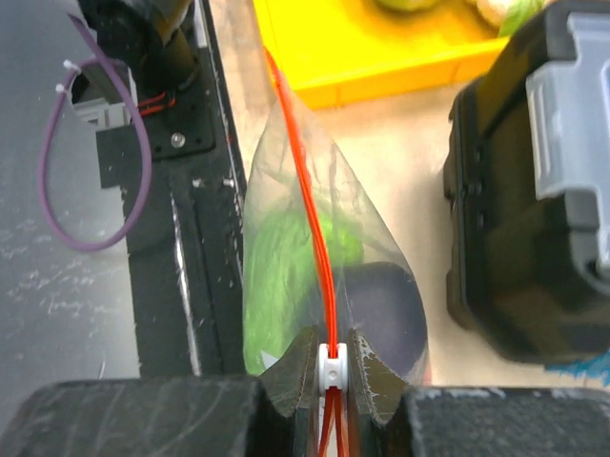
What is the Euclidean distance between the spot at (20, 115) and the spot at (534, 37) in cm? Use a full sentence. distance from the spot at (20, 115) to the spot at (534, 37) is roughly 48.2 centimeters
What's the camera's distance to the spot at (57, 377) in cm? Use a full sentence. The z-distance from the camera to the spot at (57, 377) is 37.1 centimeters.
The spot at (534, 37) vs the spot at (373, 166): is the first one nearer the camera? yes
